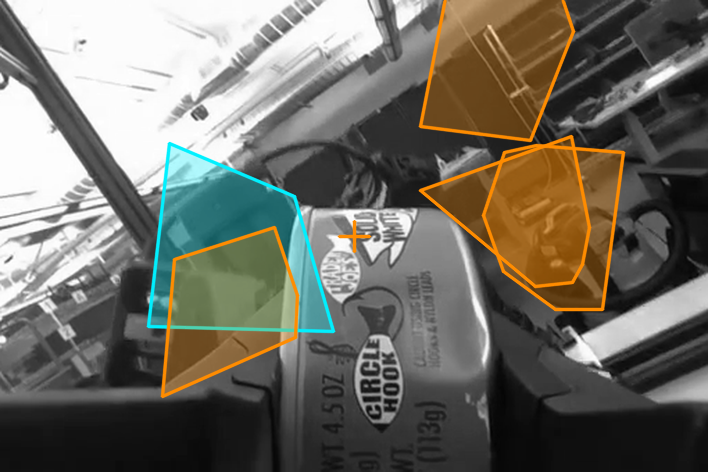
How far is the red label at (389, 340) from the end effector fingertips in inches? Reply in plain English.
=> I'd put it at 1.5 inches.
